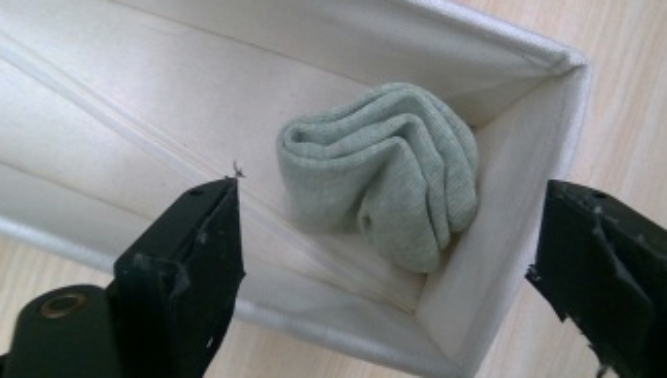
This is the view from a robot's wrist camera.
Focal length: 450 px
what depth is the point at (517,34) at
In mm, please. 124mm.
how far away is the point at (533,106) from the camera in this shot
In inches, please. 5.8in.
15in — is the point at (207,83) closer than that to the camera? Yes.
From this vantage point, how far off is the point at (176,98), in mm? 226mm.
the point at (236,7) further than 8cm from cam Yes.
